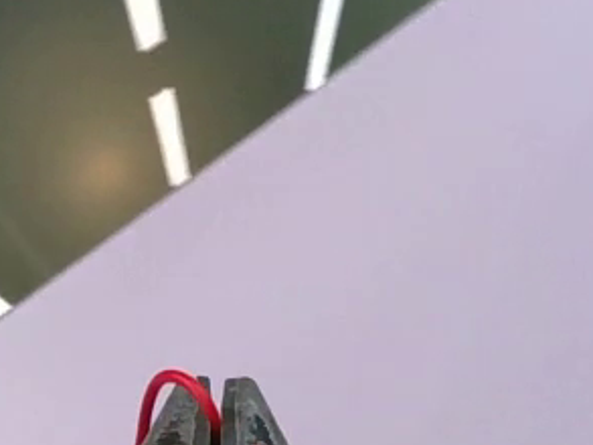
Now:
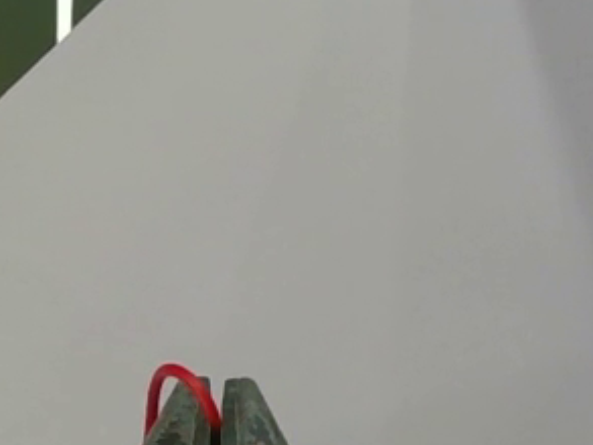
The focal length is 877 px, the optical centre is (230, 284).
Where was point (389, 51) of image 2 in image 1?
out of view
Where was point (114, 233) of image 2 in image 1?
[355, 266]
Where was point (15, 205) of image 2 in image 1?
[264, 224]
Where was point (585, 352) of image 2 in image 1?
out of view
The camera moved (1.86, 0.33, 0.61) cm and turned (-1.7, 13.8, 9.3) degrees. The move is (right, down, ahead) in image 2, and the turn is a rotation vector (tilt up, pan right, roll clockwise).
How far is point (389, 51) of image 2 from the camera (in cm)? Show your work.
Match in image 1: out of view, so can't triangulate
Depth by eye: about 79.3 cm
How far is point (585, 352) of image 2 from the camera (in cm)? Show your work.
Match in image 1: out of view, so can't triangulate
Depth by eye: about 77.8 cm
